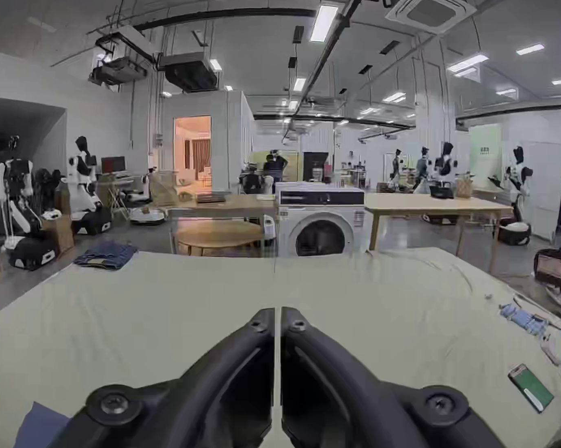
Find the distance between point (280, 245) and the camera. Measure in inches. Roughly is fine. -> Roughly 61 inches.
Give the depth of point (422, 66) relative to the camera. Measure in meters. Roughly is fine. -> Roughly 4.77 meters.
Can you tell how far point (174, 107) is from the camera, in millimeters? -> Roughly 5434 millimeters.
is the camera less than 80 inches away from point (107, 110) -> Nope.
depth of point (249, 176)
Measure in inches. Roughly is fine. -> Roughly 110 inches.
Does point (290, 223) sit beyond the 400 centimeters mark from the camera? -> Nope.
